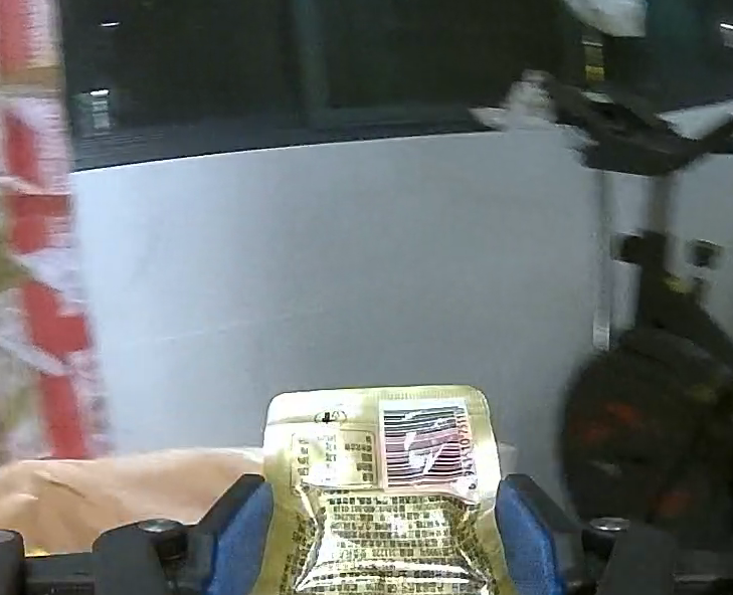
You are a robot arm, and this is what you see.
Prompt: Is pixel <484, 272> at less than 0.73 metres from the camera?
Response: No.

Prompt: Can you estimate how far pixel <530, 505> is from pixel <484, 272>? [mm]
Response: 1440 millimetres.

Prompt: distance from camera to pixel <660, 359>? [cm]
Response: 122.6 centimetres.

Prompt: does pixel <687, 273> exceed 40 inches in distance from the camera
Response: Yes.

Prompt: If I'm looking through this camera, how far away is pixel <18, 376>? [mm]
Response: 799 millimetres.

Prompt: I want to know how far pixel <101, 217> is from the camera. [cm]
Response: 118.7 centimetres.

